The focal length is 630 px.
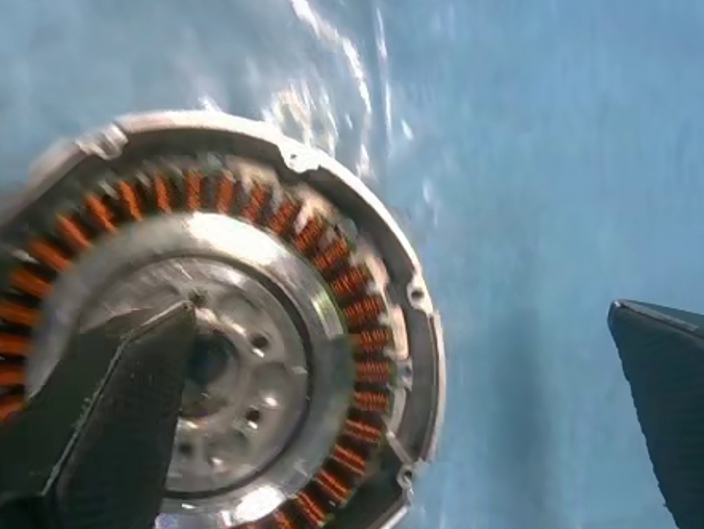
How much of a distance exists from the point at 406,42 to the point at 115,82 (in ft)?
0.214

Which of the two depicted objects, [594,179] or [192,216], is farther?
[594,179]

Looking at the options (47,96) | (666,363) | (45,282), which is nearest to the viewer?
(666,363)

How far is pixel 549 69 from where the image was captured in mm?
147

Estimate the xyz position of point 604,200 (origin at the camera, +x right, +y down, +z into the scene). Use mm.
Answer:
(59, -15, 148)

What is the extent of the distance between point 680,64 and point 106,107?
0.132 m

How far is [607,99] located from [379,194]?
0.058 meters

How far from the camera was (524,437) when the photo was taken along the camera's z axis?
0.146 m

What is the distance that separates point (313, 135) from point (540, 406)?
82 mm

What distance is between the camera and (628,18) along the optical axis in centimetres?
14.9

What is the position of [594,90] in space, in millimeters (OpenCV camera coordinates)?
(56, -40, 148)

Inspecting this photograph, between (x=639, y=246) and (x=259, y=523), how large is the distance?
0.105 metres

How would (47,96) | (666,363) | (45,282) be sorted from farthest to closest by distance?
(47,96) → (45,282) → (666,363)

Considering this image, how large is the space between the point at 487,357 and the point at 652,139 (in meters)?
0.064

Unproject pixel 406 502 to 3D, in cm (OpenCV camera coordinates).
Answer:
(1.0, 4.5, 11.6)

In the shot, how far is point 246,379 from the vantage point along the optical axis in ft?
0.369

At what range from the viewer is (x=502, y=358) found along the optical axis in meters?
0.146

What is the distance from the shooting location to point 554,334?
5.80 inches

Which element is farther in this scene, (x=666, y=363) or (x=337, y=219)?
(x=337, y=219)

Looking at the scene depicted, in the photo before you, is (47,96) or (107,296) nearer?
(107,296)

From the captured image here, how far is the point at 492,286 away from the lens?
0.478ft

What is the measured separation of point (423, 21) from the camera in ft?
0.473

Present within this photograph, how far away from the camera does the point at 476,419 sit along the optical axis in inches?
5.71
